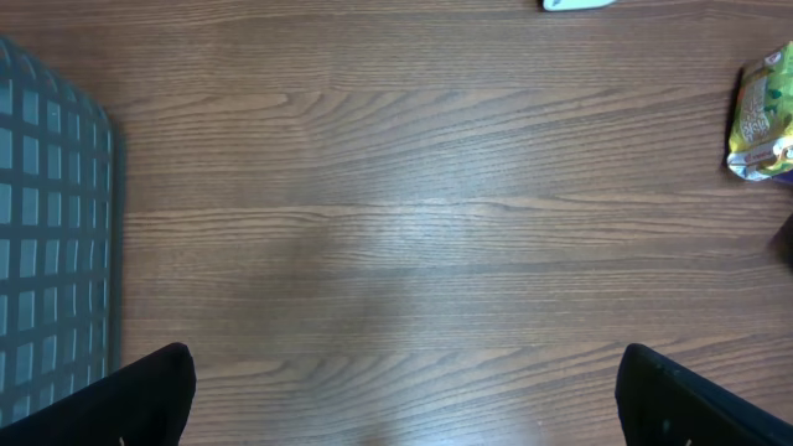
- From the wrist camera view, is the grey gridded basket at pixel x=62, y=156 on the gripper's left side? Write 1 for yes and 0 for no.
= 1
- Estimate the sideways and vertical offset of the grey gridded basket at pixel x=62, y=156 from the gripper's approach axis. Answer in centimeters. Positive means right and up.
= (-27.6, -2.2)
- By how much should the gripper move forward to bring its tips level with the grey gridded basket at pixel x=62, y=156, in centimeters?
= 24.7
